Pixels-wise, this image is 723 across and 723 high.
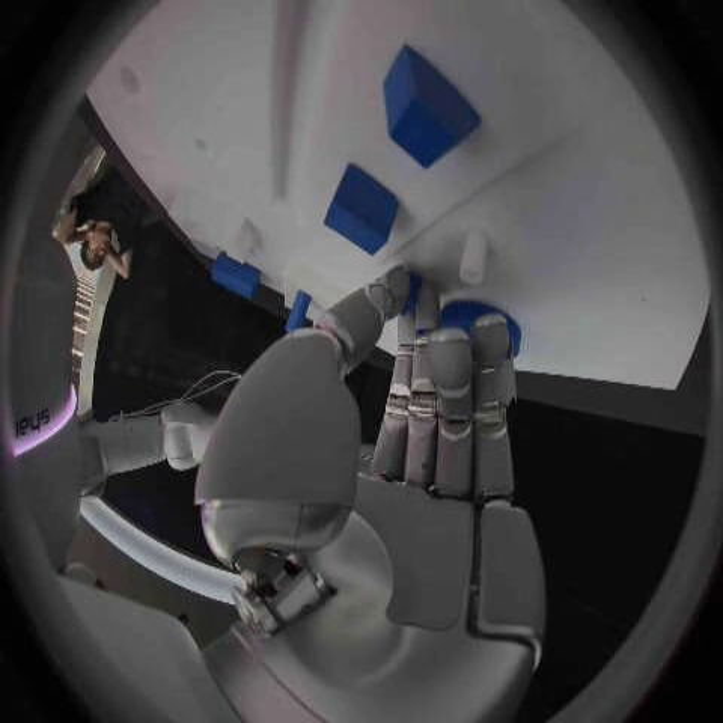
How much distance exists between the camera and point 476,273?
0.214 feet

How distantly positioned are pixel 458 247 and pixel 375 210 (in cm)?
4.5

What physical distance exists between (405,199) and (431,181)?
1.3 cm

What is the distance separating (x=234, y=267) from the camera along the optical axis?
20.5 centimetres

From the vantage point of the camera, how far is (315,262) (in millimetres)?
152

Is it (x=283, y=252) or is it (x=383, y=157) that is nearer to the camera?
(x=383, y=157)

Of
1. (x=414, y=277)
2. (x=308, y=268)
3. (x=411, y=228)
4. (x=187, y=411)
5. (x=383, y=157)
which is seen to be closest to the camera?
(x=383, y=157)

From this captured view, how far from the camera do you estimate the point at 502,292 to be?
9.2 cm

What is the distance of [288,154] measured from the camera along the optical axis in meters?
0.066

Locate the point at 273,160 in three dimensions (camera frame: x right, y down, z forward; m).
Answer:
(-0.037, -0.066, 0.063)

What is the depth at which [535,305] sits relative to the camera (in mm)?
84

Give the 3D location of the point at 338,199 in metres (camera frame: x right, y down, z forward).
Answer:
(-0.008, -0.040, 0.055)

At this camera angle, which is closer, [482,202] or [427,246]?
[482,202]

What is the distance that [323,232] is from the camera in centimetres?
11.0

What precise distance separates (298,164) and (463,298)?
0.107 meters

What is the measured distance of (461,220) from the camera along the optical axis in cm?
6.8

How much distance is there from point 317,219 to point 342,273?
0.174 ft

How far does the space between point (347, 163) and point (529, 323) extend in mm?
119

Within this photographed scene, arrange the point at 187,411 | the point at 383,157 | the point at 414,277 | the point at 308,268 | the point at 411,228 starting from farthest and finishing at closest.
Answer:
the point at 187,411 → the point at 308,268 → the point at 414,277 → the point at 411,228 → the point at 383,157

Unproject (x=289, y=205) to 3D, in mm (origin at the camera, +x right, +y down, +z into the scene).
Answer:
(-42, -70, 97)

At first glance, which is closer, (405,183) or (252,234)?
(405,183)

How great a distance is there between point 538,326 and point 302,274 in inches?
7.18

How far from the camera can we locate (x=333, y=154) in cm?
5.8
